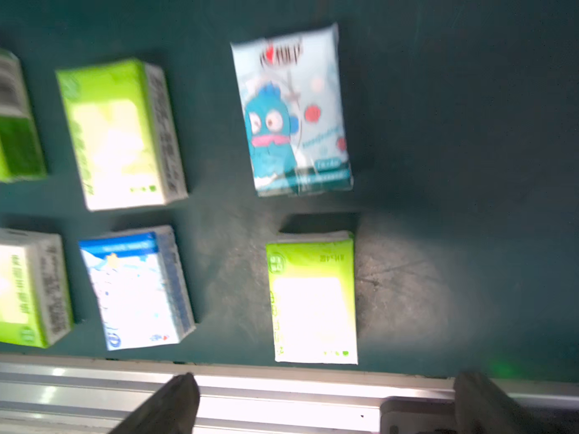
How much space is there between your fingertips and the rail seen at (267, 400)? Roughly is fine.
About 147 mm.
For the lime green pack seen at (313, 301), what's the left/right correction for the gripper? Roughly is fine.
Best guess: 5 mm to the left.
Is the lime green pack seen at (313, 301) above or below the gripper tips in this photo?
The lime green pack seen at (313, 301) appears above the gripper tips in the photo.
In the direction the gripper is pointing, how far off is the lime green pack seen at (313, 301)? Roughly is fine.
Roughly 70 mm.
